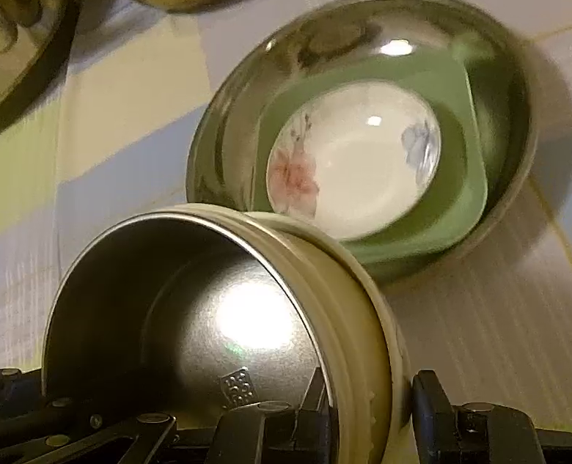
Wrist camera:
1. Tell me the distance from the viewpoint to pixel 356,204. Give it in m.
Approximately 0.307 metres
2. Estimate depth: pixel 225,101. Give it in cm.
Approximately 35.8 centimetres
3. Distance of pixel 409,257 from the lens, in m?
Approximately 0.268 metres
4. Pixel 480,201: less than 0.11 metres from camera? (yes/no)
No
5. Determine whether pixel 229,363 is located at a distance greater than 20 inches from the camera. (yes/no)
No
